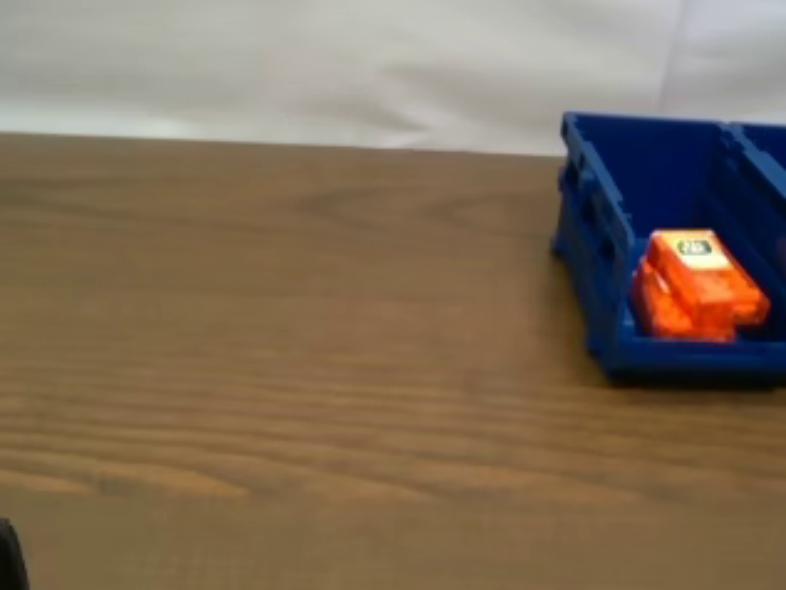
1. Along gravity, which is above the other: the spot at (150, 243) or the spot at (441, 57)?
spot at (441, 57)
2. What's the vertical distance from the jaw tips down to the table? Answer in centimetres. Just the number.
17
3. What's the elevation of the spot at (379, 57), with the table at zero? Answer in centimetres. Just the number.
7
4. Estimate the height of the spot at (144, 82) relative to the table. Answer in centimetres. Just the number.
4
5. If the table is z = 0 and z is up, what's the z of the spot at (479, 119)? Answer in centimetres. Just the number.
3
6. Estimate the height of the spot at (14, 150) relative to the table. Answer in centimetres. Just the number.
0
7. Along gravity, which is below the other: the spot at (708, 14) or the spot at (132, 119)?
spot at (132, 119)
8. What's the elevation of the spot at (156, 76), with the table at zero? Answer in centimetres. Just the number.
5
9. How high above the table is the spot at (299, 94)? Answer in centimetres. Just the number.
4
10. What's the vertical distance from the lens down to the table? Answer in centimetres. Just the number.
25
